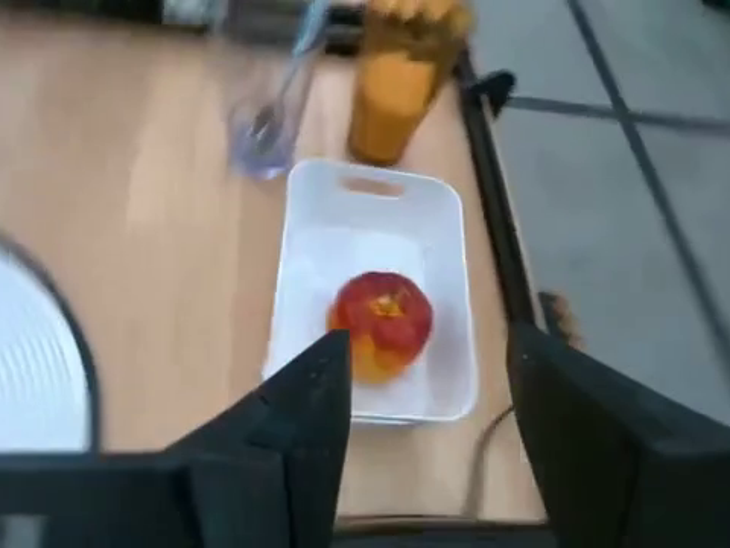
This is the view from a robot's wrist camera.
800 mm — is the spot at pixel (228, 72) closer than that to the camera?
Yep

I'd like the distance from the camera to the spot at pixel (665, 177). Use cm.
Around 204.3 cm

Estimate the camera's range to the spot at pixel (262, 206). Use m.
Around 0.463 m

